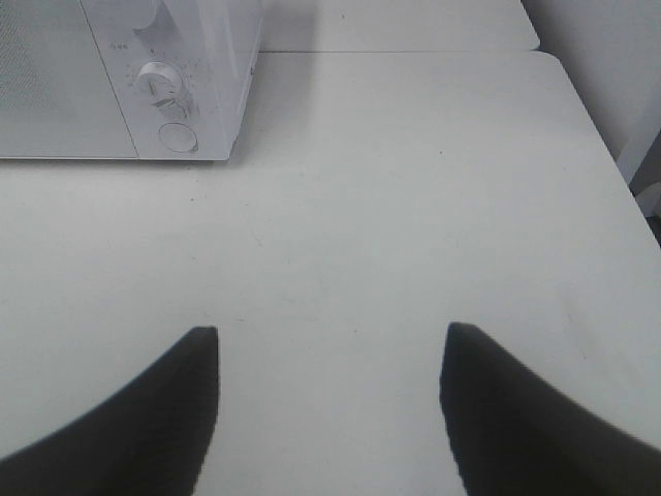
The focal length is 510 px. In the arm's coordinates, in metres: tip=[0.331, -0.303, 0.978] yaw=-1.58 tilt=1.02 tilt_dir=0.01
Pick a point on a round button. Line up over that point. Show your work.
Round button: at (178, 136)
Going straight down, the gripper lands: below the image
Gap right in the image: about -0.148 m
Gap up in the image: about 0.333 m
Image right, in the arm's axes = (cos(yaw), sin(yaw)) = (cos(-1.58), sin(-1.58)) = (-0.009, -1.000)
Image up, in the arm's axes = (-sin(yaw), cos(yaw)) = (1.000, -0.009)
Move = gap right * image right + gap up * image up = -0.148 * (-0.009, -1.000) + 0.333 * (1.000, -0.009) = (0.334, 0.145) m
New position = tip + move = (0.331, -0.303) + (0.334, 0.145) = (0.665, -0.158) m
Distance to move = sqrt(0.334^2 + 0.145^2) = 0.364 m
Lined up already (within 0.02 m)? 0.364 >= 0.02, so no
